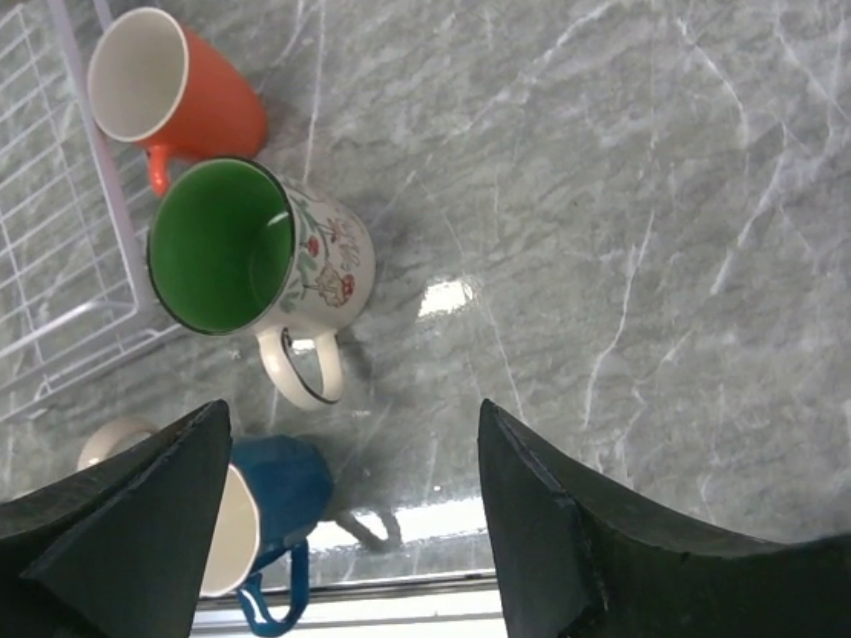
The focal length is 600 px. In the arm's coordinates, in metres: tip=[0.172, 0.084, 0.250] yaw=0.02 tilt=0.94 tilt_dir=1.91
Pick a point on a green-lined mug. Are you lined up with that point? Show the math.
Green-lined mug: at (256, 255)
Where the gripper would land if lowered vertically: (529, 374)
Error right in the picture ≈ -0.190 m
Error up in the picture ≈ 0.084 m
Picture right, in the arm's axes = (cos(yaw), sin(yaw)) = (cos(0.02), sin(0.02)) = (1.000, 0.020)
Picture up, in the arm's axes = (-sin(yaw), cos(yaw)) = (-0.020, 1.000)
Move = error right · picture right + error up · picture up = -0.190 · (1.000, 0.020) + 0.084 · (-0.020, 1.000) = (-0.192, 0.080) m
Target = tip + move = (0.172, 0.084) + (-0.192, 0.080) = (-0.020, 0.164) m
Distance to move = √((-0.192)² + 0.080²) = 0.208 m
Lined up (within 0.02 m)? 0.208 ≥ 0.02, so no
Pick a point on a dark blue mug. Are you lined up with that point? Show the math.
Dark blue mug: at (279, 482)
Where the gripper would land if lowered vertically: (529, 374)
Error right in the picture ≈ -0.128 m
Error up in the picture ≈ -0.061 m
Picture right, in the arm's axes = (cos(yaw), sin(yaw)) = (cos(0.02), sin(0.02)) = (1.000, 0.020)
Picture up, in the arm's axes = (-sin(yaw), cos(yaw)) = (-0.020, 1.000)
Move = error right · picture right + error up · picture up = -0.128 · (1.000, 0.020) + (-0.061) · (-0.020, 1.000) = (-0.127, -0.064) m
Target = tip + move = (0.172, 0.084) + (-0.127, -0.064) = (0.045, 0.020) m
Distance to move = √((-0.127)² + (-0.064)²) = 0.142 m
Lined up (within 0.02 m)? 0.142 ≥ 0.02, so no
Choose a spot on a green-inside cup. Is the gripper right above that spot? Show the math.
Green-inside cup: at (223, 233)
Where the gripper would land if lowered vertically: (529, 374)
Error right in the picture ≈ -0.189 m
Error up in the picture ≈ 0.092 m
Picture right, in the arm's axes = (cos(yaw), sin(yaw)) = (cos(0.02), sin(0.02)) = (1.000, 0.020)
Picture up, in the arm's axes = (-sin(yaw), cos(yaw)) = (-0.020, 1.000)
Move = error right · picture right + error up · picture up = -0.189 · (1.000, 0.020) + 0.092 · (-0.020, 1.000) = (-0.191, 0.088) m
Target = tip + move = (0.172, 0.084) + (-0.191, 0.088) = (-0.019, 0.172) m
Distance to move = √((-0.191)² + 0.088²) = 0.210 m
Lined up (within 0.02 m)? 0.210 ≥ 0.02, so no
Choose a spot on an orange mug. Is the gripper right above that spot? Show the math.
Orange mug: at (187, 94)
Where the gripper would land if lowered vertically: (529, 374)
Error right in the picture ≈ -0.186 m
Error up in the picture ≈ 0.171 m
Picture right, in the arm's axes = (cos(yaw), sin(yaw)) = (cos(0.02), sin(0.02)) = (1.000, 0.020)
Picture up, in the arm's axes = (-sin(yaw), cos(yaw)) = (-0.020, 1.000)
Move = error right · picture right + error up · picture up = -0.186 · (1.000, 0.020) + 0.171 · (-0.020, 1.000) = (-0.189, 0.167) m
Target = tip + move = (0.172, 0.084) + (-0.189, 0.167) = (-0.017, 0.251) m
Distance to move = √((-0.189)² + 0.167²) = 0.252 m
Lined up (within 0.02 m)? 0.252 ≥ 0.02, so no
